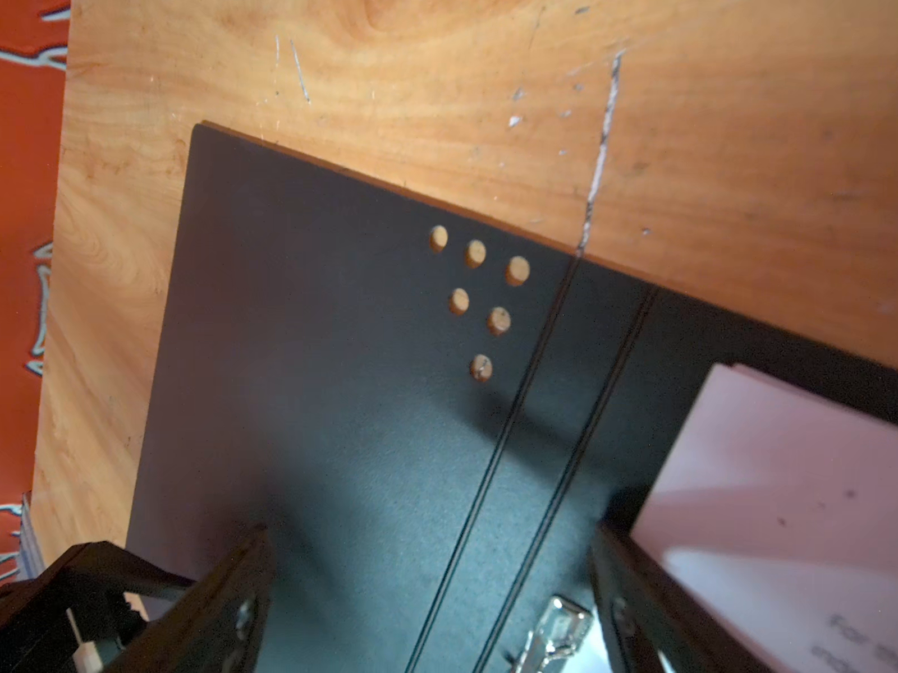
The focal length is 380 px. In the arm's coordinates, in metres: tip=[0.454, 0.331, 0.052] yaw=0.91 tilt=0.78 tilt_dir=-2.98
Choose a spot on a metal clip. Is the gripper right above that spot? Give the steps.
Metal clip: pixel (553, 641)
Where the gripper would land: (485, 501)
Error right in the picture ≈ 0.020 m
Error up in the picture ≈ -0.032 m
Picture right, in the arm's axes = (cos(yaw), sin(yaw)) = (cos(0.91), sin(0.91)) = (0.614, 0.790)
Picture up, in the arm's axes = (-sin(yaw), cos(yaw)) = (-0.790, 0.614)
Move = error right × picture right + error up × picture up = 0.020 × (0.614, 0.790) + (-0.032) × (-0.790, 0.614) = (0.038, -0.004) m
New position = tip + move = (0.454, 0.331) + (0.038, -0.004) = (0.492, 0.327) m
Length of the move = √(0.038² + (-0.004)²) = 0.038 m
Lined up (within 0.02 m)? 0.038 ≥ 0.02, so no
